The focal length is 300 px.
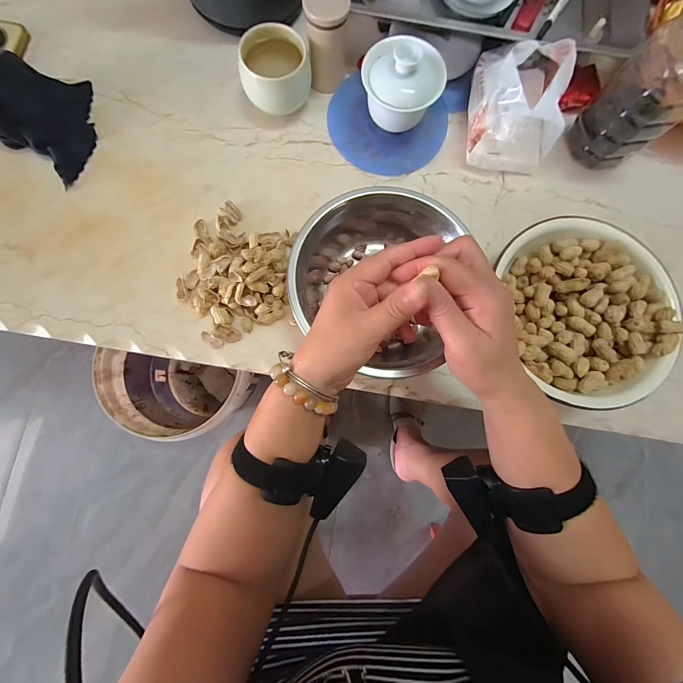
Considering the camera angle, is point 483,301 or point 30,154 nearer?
point 483,301

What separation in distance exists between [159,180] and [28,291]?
0.647ft

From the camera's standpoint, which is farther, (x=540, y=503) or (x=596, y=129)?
(x=596, y=129)

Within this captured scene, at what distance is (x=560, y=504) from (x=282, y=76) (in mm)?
507

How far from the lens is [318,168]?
1.249ft

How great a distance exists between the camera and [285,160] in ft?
1.252

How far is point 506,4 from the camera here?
0.369 meters

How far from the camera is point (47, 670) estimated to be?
0.705 m

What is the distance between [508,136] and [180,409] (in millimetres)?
791

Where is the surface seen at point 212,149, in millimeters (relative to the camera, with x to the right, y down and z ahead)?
(-164, -244, 379)

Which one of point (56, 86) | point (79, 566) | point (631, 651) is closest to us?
point (631, 651)

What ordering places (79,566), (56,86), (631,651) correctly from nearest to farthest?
(631,651), (56,86), (79,566)

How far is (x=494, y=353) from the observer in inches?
8.08

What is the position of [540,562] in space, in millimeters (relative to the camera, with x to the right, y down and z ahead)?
(172, 192, 267)

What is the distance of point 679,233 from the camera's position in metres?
0.398

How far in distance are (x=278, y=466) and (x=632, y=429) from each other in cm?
40.4

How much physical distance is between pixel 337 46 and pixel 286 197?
18.4cm

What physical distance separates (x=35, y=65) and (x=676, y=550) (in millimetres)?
1629

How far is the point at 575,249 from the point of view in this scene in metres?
0.323

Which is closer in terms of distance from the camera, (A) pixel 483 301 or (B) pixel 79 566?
(A) pixel 483 301

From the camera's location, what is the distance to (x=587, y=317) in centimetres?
32.5

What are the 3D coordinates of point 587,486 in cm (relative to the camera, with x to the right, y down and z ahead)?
(19.3, 11.4, 24.3)

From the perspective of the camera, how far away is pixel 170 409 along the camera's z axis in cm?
68.1
